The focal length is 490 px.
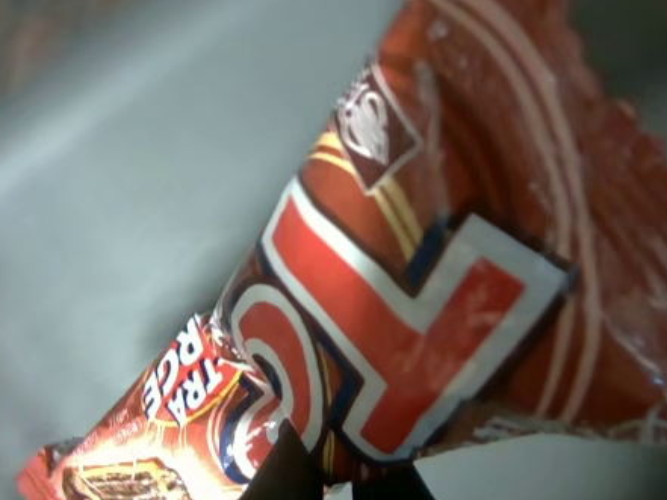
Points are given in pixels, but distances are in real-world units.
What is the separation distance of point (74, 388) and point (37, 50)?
0.118m

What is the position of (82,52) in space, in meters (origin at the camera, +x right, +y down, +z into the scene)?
(-0.076, -0.060, 0.147)

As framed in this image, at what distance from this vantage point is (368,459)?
0.069 meters

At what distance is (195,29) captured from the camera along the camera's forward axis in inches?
6.02

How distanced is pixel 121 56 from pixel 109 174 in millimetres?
38

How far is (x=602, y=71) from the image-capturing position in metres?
0.152

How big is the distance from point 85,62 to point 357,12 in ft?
0.279

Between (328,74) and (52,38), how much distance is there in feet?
0.278

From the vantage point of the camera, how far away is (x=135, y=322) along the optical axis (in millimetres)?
176

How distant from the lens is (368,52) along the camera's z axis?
0.155 metres

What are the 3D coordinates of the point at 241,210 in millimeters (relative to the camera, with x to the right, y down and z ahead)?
(-31, -13, 166)

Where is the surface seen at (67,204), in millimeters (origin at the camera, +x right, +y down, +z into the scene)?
(-92, -16, 168)

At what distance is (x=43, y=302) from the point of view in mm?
176

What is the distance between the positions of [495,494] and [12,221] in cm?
20.0

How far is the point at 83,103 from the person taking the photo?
6.20 inches

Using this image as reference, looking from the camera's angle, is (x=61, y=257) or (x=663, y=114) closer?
(x=663, y=114)

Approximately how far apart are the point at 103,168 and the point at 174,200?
26 mm

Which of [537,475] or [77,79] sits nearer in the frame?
[77,79]

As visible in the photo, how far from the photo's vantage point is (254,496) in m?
0.061

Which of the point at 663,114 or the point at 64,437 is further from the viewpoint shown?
the point at 64,437

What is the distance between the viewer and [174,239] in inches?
6.67
